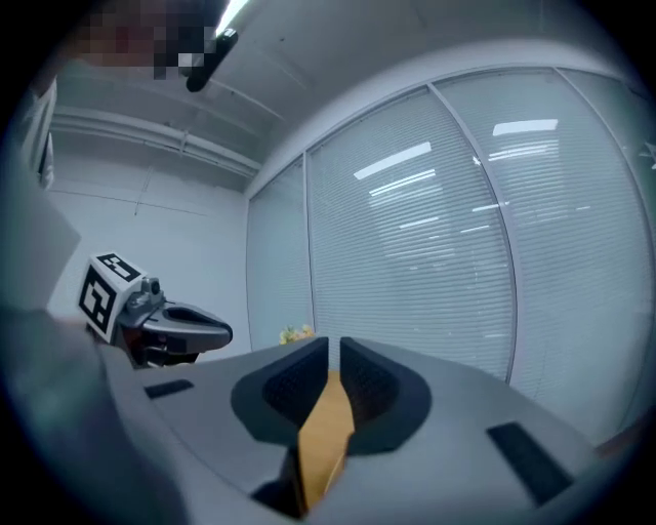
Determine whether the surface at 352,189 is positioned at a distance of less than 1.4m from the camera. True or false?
True.
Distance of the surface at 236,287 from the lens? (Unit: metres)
1.52m.
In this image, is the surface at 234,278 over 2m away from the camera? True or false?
False.
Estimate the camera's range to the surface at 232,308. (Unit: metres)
1.44m.
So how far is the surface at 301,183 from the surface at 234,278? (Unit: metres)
1.22m.
